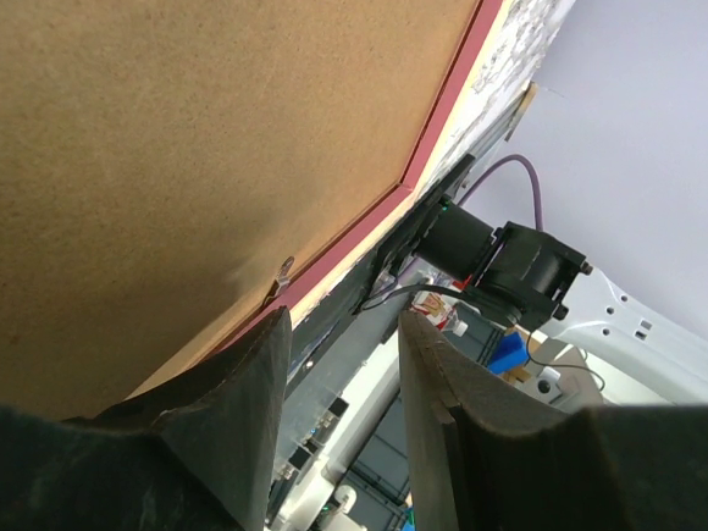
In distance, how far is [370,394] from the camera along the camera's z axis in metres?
2.58

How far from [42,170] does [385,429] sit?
8.484 ft

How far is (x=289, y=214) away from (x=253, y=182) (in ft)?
0.10

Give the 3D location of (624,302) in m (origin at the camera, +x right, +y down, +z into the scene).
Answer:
(0.228, 0.031, 0.393)

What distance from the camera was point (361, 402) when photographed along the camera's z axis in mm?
2558

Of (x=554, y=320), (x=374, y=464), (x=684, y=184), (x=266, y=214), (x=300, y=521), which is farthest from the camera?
(x=374, y=464)

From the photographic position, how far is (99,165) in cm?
7.0

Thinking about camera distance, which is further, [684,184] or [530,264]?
[684,184]

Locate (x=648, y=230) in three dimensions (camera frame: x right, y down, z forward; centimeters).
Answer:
(41.6, -5.0, 65.6)

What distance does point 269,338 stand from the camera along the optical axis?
116mm

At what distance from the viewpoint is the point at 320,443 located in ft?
2.94

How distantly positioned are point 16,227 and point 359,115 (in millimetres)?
102

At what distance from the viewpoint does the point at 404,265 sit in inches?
18.35

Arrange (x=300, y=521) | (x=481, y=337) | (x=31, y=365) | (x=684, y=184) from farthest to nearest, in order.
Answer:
(x=481, y=337)
(x=300, y=521)
(x=684, y=184)
(x=31, y=365)

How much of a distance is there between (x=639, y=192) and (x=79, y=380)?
0.70 metres

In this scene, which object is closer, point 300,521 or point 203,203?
point 203,203

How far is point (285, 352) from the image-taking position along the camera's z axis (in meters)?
0.14

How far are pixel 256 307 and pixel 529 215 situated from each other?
0.66 m

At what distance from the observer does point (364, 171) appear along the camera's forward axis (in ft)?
0.61

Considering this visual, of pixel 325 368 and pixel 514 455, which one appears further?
pixel 325 368

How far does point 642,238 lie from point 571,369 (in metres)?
0.33

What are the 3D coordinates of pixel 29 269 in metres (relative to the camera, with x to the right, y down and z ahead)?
(-0.048, 0.001, 0.071)

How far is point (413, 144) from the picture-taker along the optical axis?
225 mm
